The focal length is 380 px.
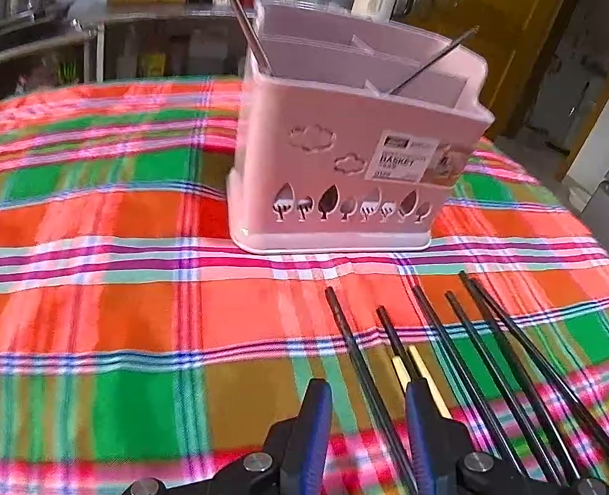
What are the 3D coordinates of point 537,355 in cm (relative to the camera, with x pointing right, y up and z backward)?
(14.8, -6.8, -20.2)

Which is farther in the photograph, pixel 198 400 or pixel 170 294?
pixel 170 294

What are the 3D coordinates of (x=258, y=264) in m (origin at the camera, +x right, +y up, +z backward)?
(-0.028, -0.010, -0.227)

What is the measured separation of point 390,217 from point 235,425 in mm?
164

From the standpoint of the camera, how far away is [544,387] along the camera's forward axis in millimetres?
188

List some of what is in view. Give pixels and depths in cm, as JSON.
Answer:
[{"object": "red-green plaid cloth", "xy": [69, 293], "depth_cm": 18.4}]

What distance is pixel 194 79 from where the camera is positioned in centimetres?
50.1

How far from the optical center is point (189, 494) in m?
0.069

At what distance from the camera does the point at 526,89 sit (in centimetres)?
278.3

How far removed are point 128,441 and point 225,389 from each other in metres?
0.053

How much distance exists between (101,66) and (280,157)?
3.714 ft

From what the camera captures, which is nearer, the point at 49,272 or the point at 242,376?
the point at 242,376

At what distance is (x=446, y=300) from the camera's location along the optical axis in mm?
232

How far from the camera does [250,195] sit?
0.219 meters

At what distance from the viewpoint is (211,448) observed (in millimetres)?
141

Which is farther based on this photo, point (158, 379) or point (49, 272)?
point (49, 272)

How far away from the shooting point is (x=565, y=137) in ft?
10.483

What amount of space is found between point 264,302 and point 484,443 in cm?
14.0
